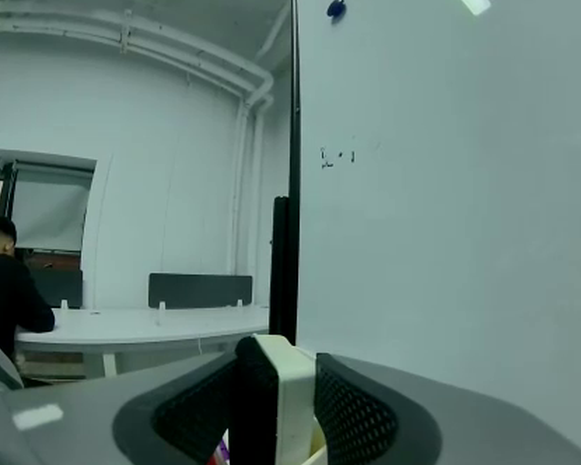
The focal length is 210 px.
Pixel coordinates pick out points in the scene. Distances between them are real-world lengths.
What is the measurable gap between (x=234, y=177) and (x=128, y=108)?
1.113 meters

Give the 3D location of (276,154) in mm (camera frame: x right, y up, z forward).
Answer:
(-133, 772, 2054)

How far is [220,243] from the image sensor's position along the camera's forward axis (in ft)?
5.812

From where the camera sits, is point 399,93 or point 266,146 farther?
point 266,146

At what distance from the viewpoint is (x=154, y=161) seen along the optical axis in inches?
58.61

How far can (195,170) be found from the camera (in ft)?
5.591

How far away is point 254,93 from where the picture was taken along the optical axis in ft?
6.330

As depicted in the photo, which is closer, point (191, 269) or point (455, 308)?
point (455, 308)

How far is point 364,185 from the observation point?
0.518 feet

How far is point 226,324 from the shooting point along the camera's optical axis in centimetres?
108.3

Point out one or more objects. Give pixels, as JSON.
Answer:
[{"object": "eraser", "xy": [269, 413]}]

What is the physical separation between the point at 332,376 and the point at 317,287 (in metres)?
0.115

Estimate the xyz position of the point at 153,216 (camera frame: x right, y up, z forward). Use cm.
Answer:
(-104.5, 14.3, 144.3)

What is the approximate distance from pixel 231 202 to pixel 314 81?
1747mm

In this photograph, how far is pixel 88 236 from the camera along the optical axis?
44.06 inches

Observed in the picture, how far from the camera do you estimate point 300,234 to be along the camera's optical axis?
22.1cm

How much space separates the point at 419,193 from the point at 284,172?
1.852 meters

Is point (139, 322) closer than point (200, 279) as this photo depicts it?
Yes
